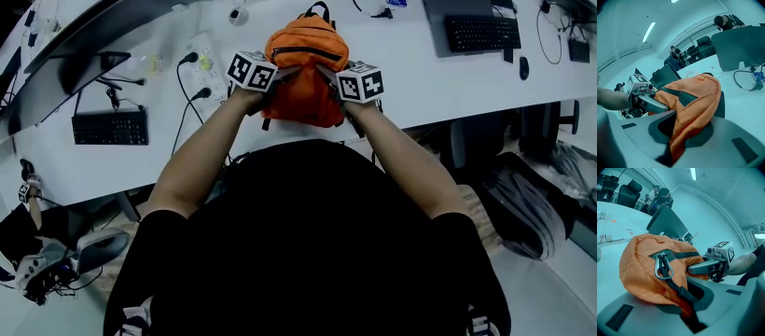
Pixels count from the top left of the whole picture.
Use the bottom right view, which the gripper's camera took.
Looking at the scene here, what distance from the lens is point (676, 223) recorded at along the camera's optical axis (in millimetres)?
470

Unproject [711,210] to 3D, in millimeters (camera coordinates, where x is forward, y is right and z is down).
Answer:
(1689, 1417, -1947)

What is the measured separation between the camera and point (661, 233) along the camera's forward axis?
0.45 metres

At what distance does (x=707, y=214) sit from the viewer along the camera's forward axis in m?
1.79

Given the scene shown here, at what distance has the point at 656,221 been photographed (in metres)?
0.29

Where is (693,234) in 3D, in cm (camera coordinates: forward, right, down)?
(220.1, 60.5, -82.3)

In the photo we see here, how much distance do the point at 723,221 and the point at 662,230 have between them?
275.7cm

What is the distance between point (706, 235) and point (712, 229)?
397mm

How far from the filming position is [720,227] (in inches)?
70.16

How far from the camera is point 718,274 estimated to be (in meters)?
0.15

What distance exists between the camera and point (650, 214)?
3.158 feet

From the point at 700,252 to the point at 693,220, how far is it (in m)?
1.54

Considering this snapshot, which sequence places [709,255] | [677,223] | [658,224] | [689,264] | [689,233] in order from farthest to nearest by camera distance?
1. [689,233]
2. [677,223]
3. [658,224]
4. [709,255]
5. [689,264]

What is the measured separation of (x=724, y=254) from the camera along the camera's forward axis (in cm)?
13.0

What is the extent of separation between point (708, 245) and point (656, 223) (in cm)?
234.2

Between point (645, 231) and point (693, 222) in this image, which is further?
point (693, 222)

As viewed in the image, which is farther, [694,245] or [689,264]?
[694,245]
